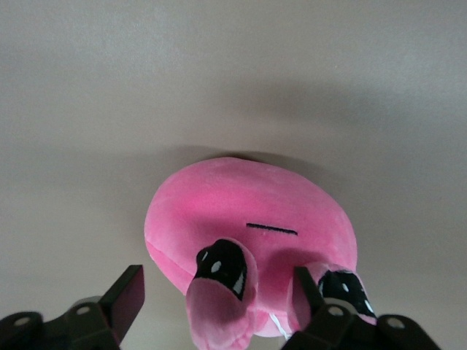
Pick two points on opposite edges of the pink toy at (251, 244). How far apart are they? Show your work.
Physical size ≈ 14.8 cm
Opposite edges: (233, 158), (272, 336)
Apparent size = sqrt((272 - 233)^2 + (336 - 158)^2) = 182 px
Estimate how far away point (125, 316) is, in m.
0.130
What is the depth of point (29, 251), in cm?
34.7
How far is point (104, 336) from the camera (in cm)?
8.8
